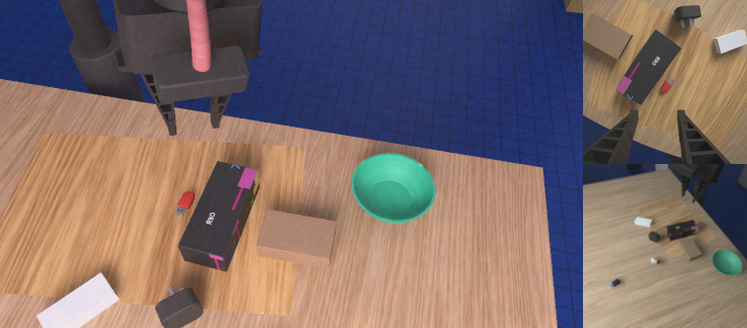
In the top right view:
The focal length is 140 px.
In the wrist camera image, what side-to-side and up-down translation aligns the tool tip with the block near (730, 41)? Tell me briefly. Move 150mm right and 66mm up.
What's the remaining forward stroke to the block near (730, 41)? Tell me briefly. Estimated 182mm.
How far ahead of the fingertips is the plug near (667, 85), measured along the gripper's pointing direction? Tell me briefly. Approx. 164mm.
